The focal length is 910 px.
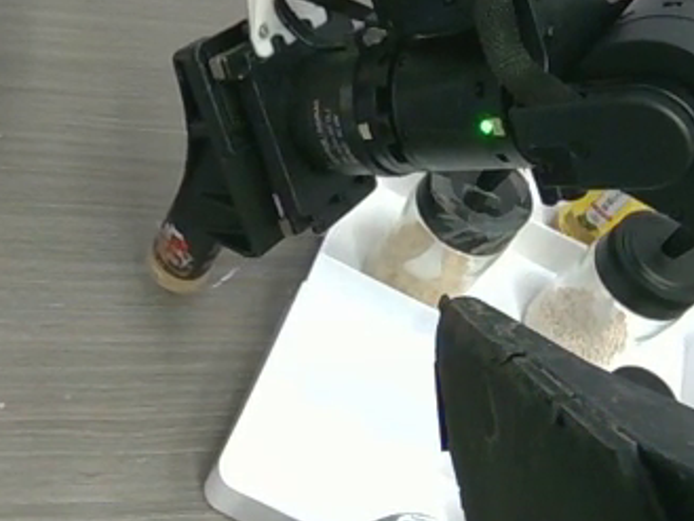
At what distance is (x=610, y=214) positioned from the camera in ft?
2.083

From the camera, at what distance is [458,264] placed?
0.540 metres

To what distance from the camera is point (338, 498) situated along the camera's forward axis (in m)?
0.521

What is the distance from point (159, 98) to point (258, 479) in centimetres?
27.8

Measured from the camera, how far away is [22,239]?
1.760 ft

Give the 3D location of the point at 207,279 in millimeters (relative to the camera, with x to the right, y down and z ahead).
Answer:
(-88, 12, 568)

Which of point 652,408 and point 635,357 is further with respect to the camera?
point 635,357

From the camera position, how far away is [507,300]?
0.639 meters

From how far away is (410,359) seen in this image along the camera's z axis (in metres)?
0.587

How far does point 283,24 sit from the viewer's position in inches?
15.10

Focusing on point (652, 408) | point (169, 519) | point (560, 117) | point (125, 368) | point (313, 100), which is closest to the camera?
point (652, 408)

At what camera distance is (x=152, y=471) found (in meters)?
0.494

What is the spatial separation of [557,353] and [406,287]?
0.454 metres

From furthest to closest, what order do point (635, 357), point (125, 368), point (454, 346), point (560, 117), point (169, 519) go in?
point (635, 357), point (125, 368), point (169, 519), point (560, 117), point (454, 346)

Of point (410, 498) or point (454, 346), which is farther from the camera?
point (410, 498)

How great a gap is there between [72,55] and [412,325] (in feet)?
0.988

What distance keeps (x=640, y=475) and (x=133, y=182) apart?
53.4 cm

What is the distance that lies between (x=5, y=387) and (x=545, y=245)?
38.0cm

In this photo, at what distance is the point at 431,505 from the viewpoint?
54.0 centimetres

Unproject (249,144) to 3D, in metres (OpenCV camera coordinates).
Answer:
(-0.043, -0.051, 0.397)

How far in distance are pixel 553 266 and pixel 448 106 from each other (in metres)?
0.353

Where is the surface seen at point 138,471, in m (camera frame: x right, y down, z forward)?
(-0.114, 0.114, 0.491)
